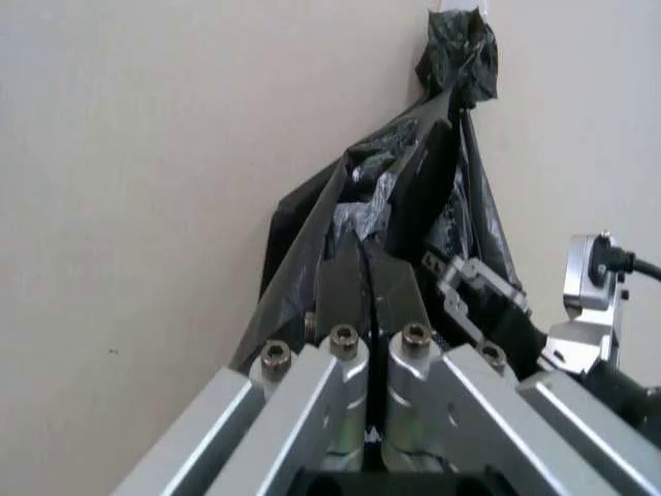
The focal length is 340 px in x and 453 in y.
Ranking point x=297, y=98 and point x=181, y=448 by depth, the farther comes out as point x=297, y=98.
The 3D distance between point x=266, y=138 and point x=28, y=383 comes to 270 millimetres.
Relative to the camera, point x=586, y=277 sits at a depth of 222 millimetres.
